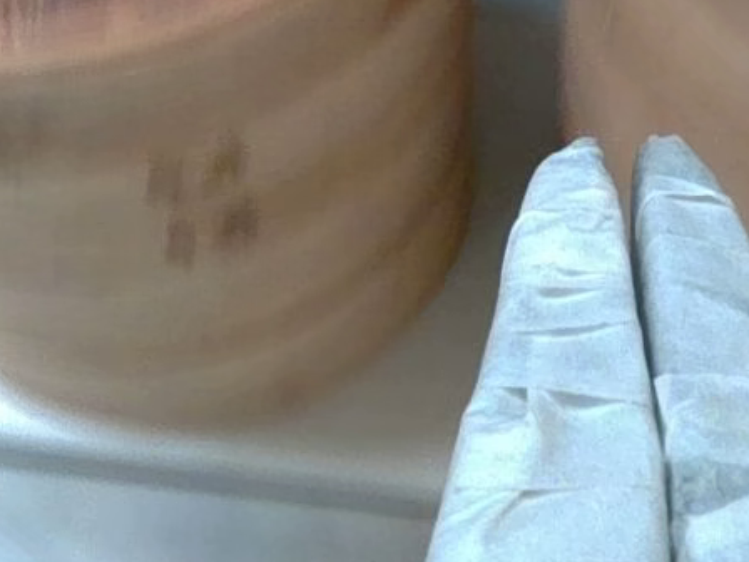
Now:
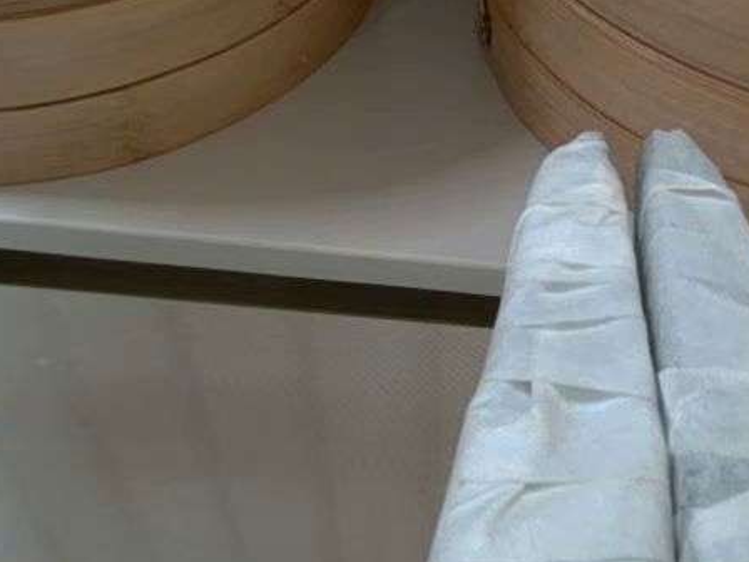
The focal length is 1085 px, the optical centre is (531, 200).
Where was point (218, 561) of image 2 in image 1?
out of view
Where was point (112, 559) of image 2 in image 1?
out of view
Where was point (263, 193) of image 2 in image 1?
[389, 439]
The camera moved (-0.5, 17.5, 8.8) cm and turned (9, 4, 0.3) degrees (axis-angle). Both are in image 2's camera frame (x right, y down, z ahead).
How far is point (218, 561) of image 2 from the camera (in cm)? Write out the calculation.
In image 1: out of view, so can't triangulate
Depth by eye ≈ 48.1 cm
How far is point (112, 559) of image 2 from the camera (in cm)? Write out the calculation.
In image 1: out of view, so can't triangulate
Depth by eye ≈ 48.7 cm
